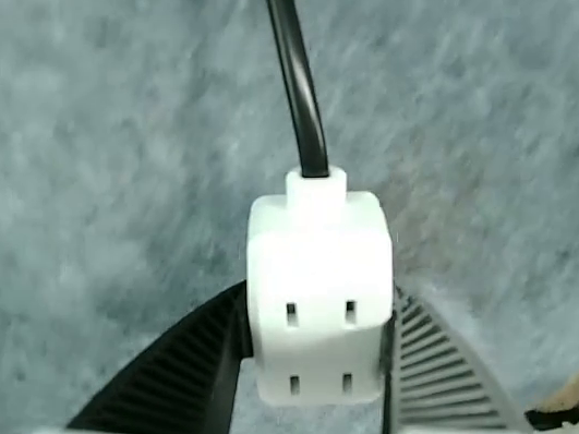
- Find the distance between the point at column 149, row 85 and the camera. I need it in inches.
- 4.6 inches
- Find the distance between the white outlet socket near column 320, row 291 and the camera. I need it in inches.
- 4.2 inches
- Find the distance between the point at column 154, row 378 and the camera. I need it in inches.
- 3.7 inches
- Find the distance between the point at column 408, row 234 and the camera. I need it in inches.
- 5.8 inches
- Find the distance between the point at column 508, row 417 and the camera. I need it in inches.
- 3.2 inches
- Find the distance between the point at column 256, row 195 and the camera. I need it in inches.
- 5.3 inches
